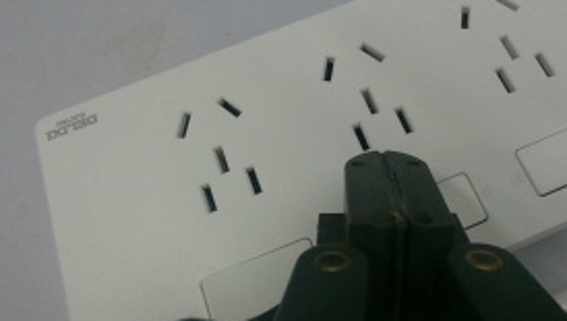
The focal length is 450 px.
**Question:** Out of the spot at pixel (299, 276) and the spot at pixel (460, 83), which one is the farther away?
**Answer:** the spot at pixel (460, 83)

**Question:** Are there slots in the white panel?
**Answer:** Yes, the white panel has several groups of narrow slots.

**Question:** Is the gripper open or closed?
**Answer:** The gripper is closed, with its two dark fingers pressed together.

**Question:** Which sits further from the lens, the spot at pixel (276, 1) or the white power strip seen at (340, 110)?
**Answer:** the spot at pixel (276, 1)

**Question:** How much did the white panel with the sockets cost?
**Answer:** Can't tell from the photo.

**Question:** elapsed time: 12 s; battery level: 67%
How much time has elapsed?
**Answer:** 12 s

